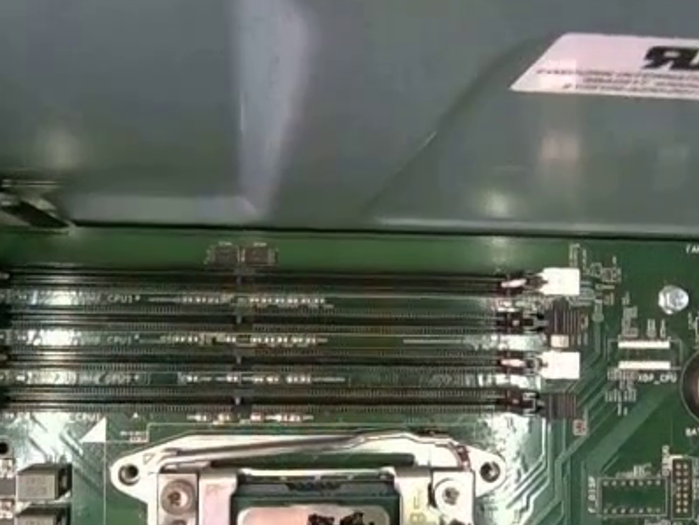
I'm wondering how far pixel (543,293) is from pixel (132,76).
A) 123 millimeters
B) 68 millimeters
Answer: A
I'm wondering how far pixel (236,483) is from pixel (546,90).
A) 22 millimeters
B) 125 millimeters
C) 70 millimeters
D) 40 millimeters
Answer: B
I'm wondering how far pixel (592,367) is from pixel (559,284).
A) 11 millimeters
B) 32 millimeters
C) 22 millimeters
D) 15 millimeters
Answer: B
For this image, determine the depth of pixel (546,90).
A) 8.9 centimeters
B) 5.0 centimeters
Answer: A
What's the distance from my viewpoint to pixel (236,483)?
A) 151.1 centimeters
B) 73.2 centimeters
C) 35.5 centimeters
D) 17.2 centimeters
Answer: D
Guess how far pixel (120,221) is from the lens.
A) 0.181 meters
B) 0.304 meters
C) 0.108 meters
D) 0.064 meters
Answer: A
